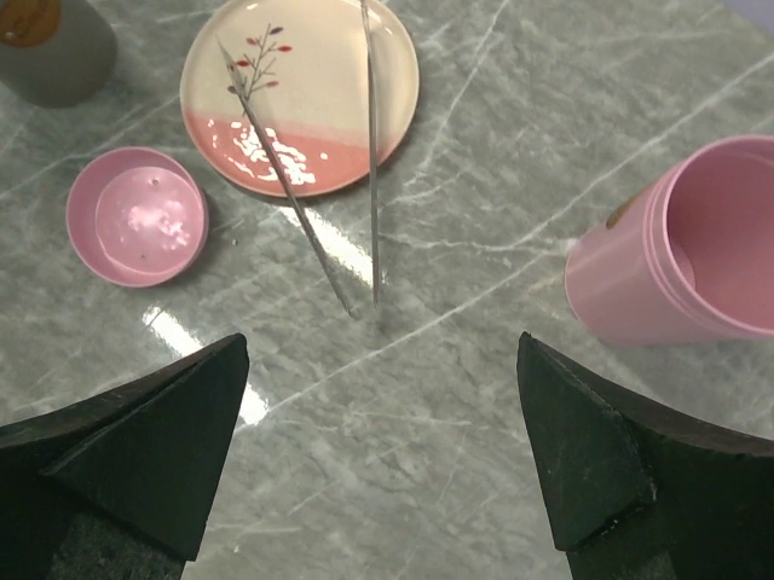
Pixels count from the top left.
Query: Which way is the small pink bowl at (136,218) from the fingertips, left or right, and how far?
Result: Left 0.218 m
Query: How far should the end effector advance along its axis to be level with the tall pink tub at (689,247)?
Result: Approx. 0.188 m
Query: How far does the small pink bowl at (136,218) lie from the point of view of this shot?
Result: Approx. 0.403 m
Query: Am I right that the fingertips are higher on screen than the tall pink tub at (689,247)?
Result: No
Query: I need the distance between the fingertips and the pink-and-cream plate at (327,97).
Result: Approx. 0.330 m
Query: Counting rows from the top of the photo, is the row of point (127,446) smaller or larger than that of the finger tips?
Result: Larger
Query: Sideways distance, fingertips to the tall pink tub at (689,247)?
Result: Right 0.239 m
